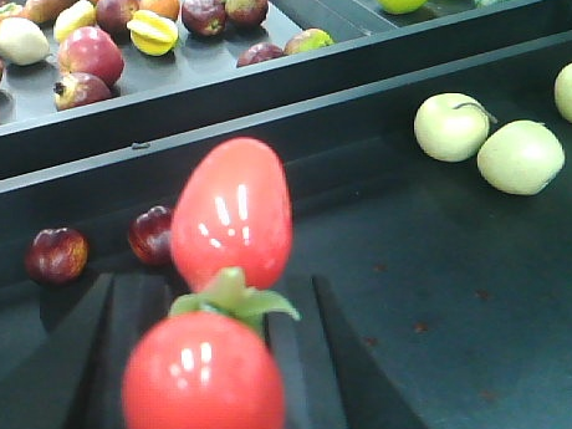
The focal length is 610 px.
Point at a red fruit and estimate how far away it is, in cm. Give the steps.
Location: (233, 216)
Opposite edges: (173, 217), (290, 210)
Apparent size = sqrt((290 - 173)^2 + (217 - 210)^2) = 117 px
Actual size: about 2.6 cm
Distance from the camera = focal length * actual size / apparent size = 610 * 2.6 / 117 = 13.6 cm
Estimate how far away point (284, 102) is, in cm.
86.9
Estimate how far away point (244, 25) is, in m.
1.091
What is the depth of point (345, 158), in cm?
77.7
